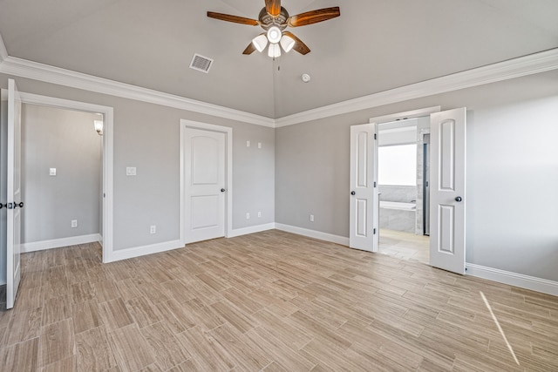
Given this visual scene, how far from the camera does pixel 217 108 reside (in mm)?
4492

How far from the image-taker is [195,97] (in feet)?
13.4

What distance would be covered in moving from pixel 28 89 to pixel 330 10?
3663mm

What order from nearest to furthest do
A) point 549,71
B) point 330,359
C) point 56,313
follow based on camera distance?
point 330,359 < point 56,313 < point 549,71

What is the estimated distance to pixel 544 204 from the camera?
99.9 inches

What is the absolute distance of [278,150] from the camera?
5555mm

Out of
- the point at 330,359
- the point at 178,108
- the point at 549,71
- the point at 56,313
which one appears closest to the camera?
the point at 330,359

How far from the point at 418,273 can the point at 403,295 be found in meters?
0.74

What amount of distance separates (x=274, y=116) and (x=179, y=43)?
8.50ft

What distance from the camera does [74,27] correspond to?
2.64 m

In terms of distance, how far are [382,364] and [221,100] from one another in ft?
14.4

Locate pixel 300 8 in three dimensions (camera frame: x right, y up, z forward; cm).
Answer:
(28, 237, 305)

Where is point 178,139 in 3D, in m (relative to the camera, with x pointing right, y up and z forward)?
(-1.78, 0.82, 4.05)

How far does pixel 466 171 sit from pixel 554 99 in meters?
1.05

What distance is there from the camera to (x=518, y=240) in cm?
268

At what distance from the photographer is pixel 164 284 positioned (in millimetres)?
2697

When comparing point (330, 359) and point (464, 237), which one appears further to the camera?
point (464, 237)

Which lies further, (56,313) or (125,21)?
(125,21)

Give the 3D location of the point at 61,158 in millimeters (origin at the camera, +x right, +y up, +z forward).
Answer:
(-3908, 486, 4117)

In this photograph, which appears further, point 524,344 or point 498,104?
point 498,104

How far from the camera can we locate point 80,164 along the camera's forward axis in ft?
14.1

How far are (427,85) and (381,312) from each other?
3.07 metres

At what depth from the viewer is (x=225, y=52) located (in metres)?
3.51
